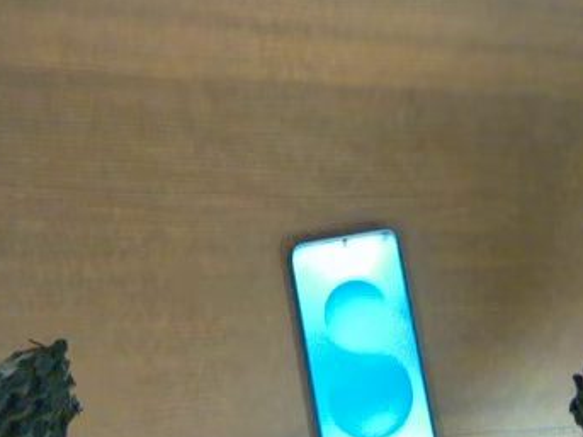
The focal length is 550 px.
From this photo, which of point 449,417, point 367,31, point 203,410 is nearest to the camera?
point 203,410

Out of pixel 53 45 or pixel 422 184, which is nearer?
pixel 53 45

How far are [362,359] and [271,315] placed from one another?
0.065 m

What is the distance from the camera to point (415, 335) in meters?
0.366

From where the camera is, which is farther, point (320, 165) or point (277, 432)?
point (320, 165)

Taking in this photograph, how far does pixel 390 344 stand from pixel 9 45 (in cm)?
30.3

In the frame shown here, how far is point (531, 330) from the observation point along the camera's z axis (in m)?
0.391

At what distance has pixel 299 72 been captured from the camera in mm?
380

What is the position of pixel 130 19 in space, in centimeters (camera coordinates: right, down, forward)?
(-10.5, -13.0, 36.2)

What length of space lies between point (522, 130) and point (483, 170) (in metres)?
0.050

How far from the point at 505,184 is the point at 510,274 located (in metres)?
0.067

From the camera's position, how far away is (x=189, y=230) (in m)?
0.353

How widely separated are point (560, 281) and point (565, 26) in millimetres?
210

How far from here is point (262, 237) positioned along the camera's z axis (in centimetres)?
36.1

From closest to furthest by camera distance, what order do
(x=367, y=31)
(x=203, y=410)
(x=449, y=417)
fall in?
(x=203, y=410) → (x=449, y=417) → (x=367, y=31)

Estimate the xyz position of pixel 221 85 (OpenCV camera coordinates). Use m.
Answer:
(-0.046, -0.089, 0.369)

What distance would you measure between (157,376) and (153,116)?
6.29 inches

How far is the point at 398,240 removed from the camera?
378 millimetres

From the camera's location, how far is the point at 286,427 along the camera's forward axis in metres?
0.349

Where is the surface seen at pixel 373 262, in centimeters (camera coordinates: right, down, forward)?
(5.4, 2.9, 36.3)

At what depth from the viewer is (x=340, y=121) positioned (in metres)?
0.382

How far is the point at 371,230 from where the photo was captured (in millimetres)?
376

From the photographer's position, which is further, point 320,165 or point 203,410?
point 320,165
